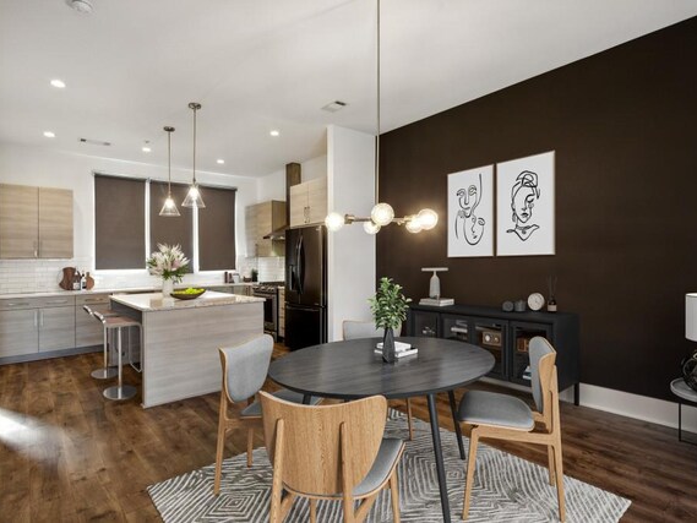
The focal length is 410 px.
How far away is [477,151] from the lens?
446cm

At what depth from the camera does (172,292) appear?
178 inches

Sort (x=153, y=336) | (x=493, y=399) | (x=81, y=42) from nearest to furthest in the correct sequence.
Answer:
(x=493, y=399) → (x=81, y=42) → (x=153, y=336)

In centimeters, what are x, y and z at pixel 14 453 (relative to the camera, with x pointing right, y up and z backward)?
(-230, -132, -275)

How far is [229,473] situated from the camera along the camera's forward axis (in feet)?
8.25

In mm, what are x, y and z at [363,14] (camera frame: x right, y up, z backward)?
(99, 1715, -2867)

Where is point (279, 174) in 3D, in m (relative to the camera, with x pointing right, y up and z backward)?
(-1.26, 1.60, -7.53)

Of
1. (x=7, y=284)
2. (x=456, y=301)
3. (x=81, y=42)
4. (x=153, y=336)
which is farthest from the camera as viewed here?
(x=7, y=284)

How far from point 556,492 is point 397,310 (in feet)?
4.32

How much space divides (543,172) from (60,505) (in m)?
4.36

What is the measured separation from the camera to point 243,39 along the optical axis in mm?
3129

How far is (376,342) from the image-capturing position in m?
2.82

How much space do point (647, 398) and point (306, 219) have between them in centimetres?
420

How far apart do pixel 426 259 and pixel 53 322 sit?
16.4ft

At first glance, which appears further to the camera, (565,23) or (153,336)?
(153,336)

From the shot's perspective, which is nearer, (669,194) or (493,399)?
(493,399)

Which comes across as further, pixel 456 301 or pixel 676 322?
pixel 456 301

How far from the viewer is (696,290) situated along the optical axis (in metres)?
3.09

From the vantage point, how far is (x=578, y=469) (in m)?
2.60

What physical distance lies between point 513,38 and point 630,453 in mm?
3080

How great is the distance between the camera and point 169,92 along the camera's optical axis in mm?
4028

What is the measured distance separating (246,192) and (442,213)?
4483mm

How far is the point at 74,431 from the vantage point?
3.12 metres
